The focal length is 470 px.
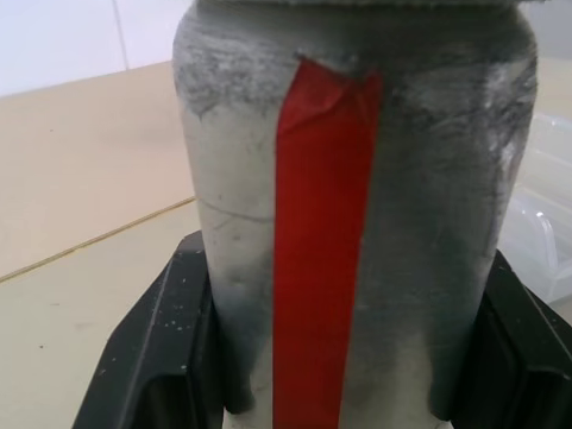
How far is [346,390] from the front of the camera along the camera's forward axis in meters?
0.065

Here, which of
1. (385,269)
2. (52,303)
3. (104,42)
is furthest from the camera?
(104,42)

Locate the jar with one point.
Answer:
(344, 271)

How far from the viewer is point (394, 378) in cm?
6.5

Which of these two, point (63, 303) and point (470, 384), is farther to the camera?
point (63, 303)

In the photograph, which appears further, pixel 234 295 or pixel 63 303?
pixel 63 303

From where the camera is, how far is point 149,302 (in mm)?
69

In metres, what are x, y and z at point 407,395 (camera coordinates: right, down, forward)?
(0.017, 0.026, 0.067)

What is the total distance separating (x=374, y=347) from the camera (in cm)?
6.1

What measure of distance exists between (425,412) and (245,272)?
0.120 ft

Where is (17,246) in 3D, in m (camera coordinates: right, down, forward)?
(-0.153, 0.018, 0.264)

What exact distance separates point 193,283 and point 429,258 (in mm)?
34

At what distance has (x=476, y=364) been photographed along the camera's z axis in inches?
2.73

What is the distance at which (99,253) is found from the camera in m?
0.254

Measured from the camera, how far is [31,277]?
23.9 cm

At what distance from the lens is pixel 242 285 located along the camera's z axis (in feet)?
0.202
